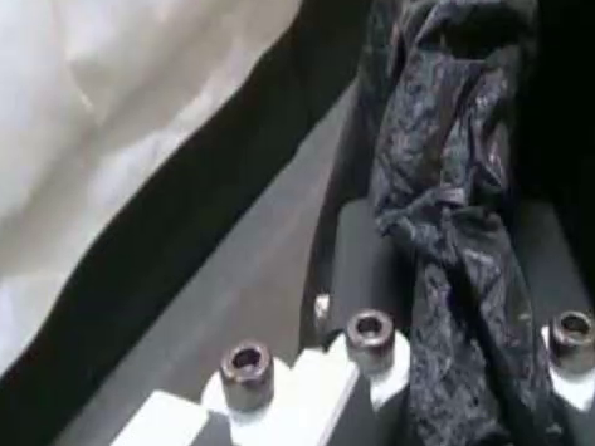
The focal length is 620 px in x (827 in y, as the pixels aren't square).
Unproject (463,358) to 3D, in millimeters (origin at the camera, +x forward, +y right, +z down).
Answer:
(92, 26, 16)

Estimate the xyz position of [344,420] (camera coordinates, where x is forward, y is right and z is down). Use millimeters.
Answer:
(83, 6, 20)

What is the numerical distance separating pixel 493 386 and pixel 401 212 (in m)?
0.027

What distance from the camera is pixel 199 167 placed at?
1.416 ft

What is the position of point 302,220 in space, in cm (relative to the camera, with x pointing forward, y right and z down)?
(51.6, 0.6, -0.2)

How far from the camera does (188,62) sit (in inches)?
14.51

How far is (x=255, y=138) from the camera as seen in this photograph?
0.485m

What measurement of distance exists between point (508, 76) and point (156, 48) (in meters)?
0.261

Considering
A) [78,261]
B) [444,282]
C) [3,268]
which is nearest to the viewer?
[444,282]

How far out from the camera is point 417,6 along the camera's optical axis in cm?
11.5

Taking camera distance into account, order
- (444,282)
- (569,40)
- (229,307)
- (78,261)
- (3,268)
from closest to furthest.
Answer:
(444,282) → (569,40) → (3,268) → (78,261) → (229,307)

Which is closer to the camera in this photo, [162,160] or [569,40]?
[569,40]

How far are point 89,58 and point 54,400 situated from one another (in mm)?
147

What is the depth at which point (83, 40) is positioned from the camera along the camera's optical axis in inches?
11.66

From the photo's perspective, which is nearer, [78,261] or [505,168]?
[505,168]

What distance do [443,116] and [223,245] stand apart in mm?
370

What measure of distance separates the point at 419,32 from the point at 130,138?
25.9cm

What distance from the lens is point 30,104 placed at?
27.4 centimetres

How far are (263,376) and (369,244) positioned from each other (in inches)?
1.11

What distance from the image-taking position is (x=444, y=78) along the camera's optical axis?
0.354ft

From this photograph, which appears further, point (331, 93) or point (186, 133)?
point (331, 93)

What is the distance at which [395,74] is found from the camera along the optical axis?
120 millimetres

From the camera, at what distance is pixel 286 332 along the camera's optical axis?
1.667 ft
